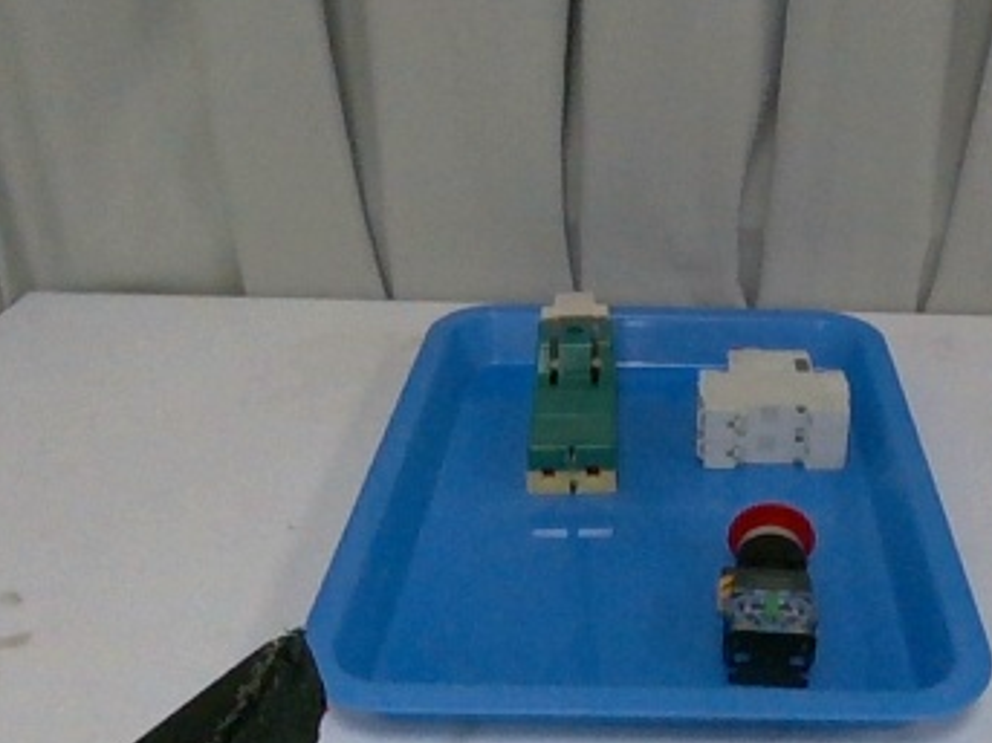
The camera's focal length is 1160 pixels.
Input: Tell me whether the jaws would still fall short of the blue tray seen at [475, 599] once pushed 70 cm along their axis.
[1] Yes
[2] No
Output: [2]
Input: Looking at this frame, should the TCP go left to align with the blue tray?
[1] No
[2] Yes
Output: [2]
